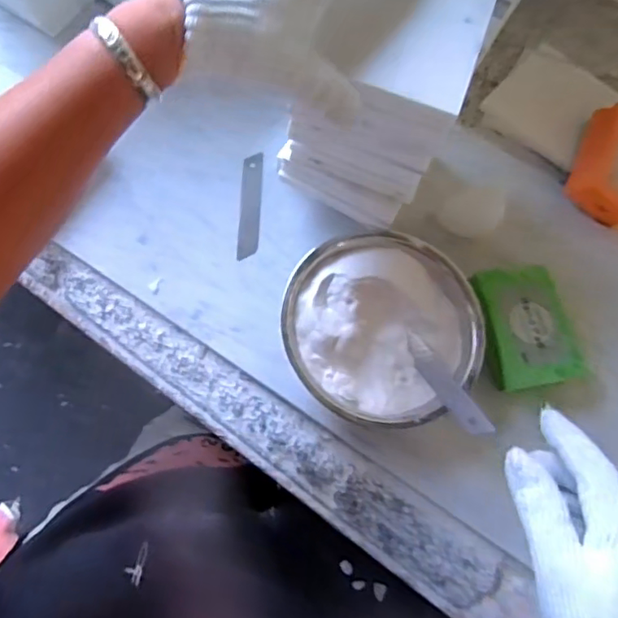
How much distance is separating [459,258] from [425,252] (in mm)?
64

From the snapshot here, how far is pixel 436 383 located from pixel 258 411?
0.139m

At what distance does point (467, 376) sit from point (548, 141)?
0.254 m

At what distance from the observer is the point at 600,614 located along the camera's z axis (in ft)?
1.099

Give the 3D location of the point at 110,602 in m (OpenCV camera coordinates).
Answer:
(-0.125, 0.181, 0.363)

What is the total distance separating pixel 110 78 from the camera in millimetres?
268

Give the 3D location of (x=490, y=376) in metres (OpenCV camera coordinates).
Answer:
(0.143, 0.052, 0.494)

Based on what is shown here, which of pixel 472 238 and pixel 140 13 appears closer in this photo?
pixel 140 13

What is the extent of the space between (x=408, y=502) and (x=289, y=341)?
15.4 cm

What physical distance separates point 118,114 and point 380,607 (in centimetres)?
48.3

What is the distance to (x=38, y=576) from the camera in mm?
396

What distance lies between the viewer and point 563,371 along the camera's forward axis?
1.573 ft

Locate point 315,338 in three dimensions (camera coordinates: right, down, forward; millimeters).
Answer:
(3, 21, 446)

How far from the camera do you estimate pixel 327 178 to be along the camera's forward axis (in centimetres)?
45.4

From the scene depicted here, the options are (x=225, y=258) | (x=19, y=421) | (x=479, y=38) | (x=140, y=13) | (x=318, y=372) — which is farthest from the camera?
(x=19, y=421)

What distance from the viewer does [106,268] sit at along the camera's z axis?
1.545 ft

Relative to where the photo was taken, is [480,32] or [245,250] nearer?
[480,32]

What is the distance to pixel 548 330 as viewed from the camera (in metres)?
0.484

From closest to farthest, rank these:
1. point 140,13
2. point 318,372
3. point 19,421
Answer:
point 140,13 → point 318,372 → point 19,421

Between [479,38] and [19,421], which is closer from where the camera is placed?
[479,38]

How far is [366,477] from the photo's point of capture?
1.544 feet

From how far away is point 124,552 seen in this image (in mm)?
422

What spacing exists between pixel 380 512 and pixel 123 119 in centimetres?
34.5
